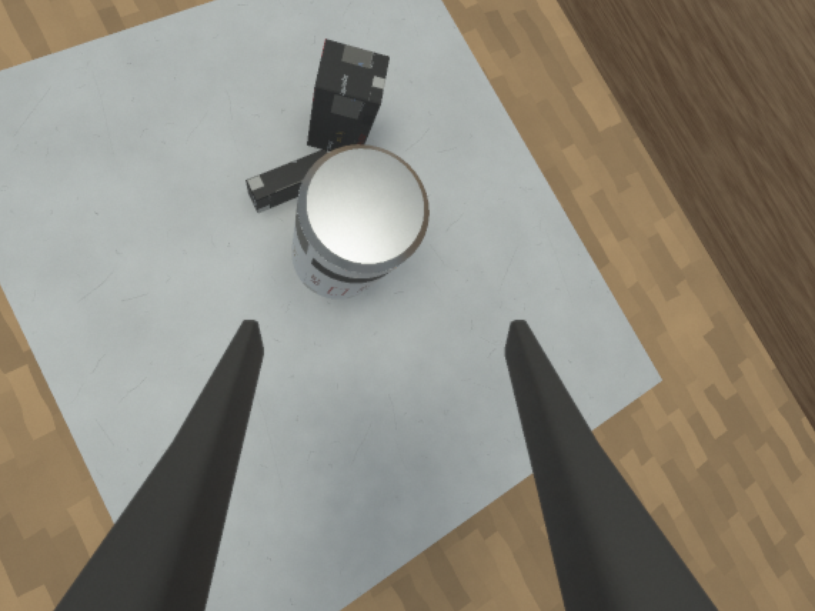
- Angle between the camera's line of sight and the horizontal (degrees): 74
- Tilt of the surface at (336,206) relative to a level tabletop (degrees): 0
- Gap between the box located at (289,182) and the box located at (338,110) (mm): 11
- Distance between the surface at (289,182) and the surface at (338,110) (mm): 58
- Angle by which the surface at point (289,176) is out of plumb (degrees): 90
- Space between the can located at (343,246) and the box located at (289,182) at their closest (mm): 18
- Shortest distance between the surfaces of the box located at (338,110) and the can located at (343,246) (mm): 44
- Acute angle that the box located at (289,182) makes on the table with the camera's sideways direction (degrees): 28
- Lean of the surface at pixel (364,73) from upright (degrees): 90
